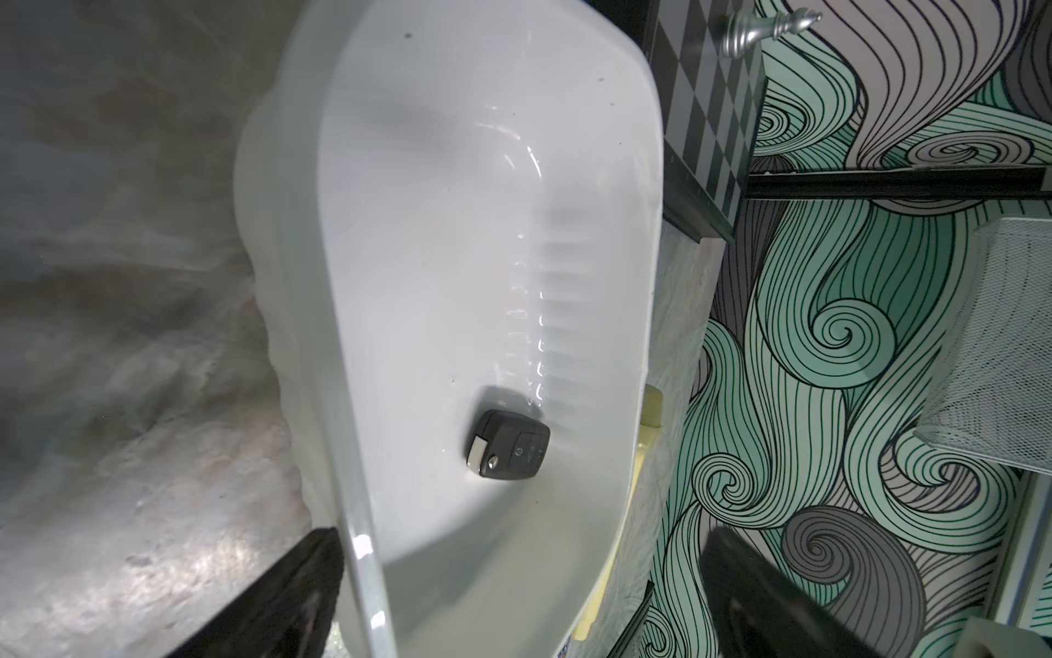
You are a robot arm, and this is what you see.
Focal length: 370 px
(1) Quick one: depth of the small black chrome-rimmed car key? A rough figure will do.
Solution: 196 mm
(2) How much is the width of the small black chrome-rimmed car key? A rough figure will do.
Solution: 34 mm
